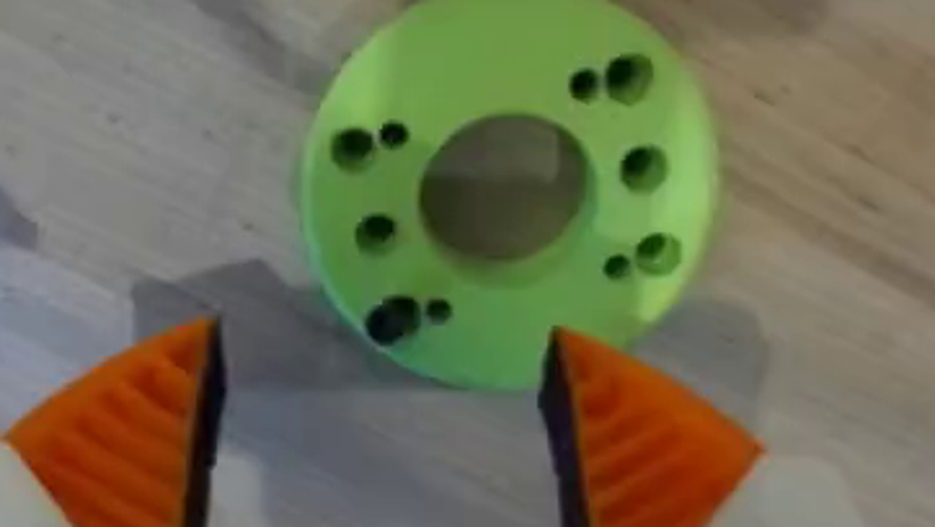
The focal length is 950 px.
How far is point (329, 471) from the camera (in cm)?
24.9
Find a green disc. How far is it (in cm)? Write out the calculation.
Location: (502, 47)
Opposite edges: (318, 274), (697, 84)
Size in the image = sqrt((697 - 318)^2 + (274 - 84)^2) = 424 px
True size ≈ 8.8 cm
Depth = focal length * true size / size in the image = 950 * 8.8 / 424 = 19.7 cm
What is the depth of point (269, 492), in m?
0.252
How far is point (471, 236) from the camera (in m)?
0.219
